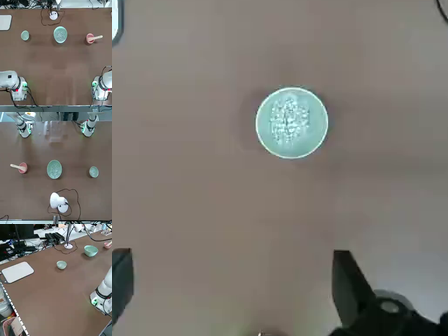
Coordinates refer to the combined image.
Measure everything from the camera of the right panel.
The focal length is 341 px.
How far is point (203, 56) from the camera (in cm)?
59.8
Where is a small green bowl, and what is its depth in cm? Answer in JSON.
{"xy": [291, 122], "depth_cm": 61.2}
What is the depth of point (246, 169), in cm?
64.3
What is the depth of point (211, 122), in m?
0.625
